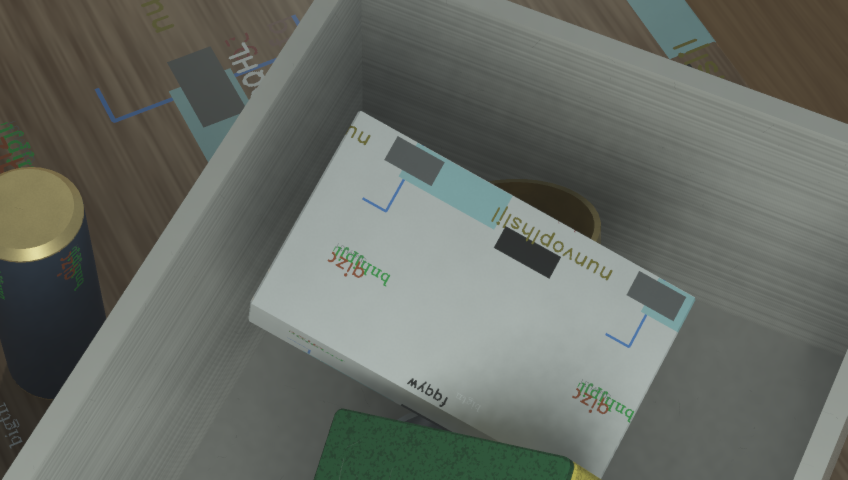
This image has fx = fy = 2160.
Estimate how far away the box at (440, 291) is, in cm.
91.1
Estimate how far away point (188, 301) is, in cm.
97.4
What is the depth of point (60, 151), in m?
1.17
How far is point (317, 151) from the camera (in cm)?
107.4
